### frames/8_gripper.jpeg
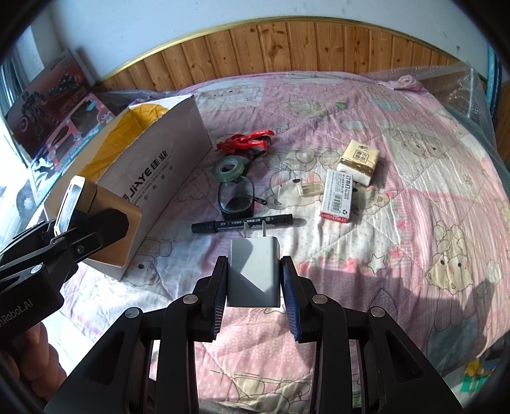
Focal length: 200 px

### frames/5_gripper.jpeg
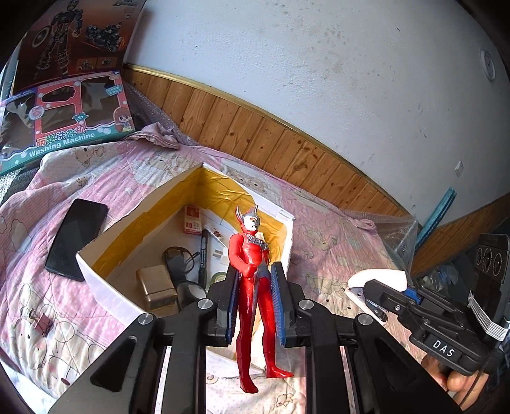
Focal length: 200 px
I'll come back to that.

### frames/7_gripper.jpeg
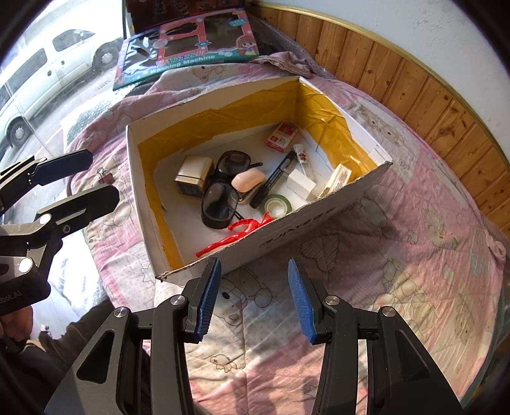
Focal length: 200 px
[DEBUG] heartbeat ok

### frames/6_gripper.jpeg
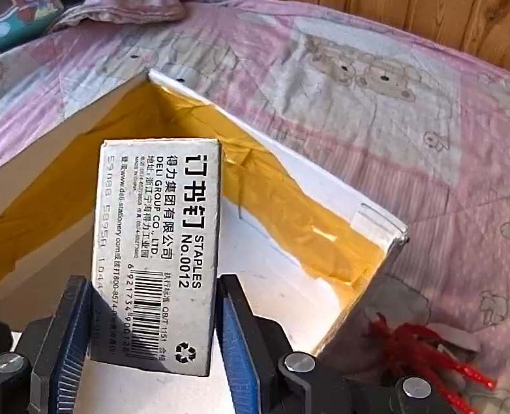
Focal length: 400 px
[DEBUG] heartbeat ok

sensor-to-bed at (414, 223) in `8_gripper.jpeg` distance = 208 mm.
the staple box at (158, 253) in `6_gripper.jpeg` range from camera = 110 mm.
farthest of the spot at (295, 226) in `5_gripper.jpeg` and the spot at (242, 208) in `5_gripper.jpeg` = The spot at (295, 226) in `5_gripper.jpeg`.
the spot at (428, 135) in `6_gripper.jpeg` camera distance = 429 mm.
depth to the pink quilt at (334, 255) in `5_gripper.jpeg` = 601 mm.
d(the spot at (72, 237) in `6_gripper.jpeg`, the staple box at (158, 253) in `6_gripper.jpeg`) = 260 mm.
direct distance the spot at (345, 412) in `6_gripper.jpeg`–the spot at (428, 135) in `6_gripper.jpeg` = 420 mm.
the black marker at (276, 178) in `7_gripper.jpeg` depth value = 324 mm.
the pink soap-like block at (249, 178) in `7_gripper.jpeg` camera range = 289 mm.
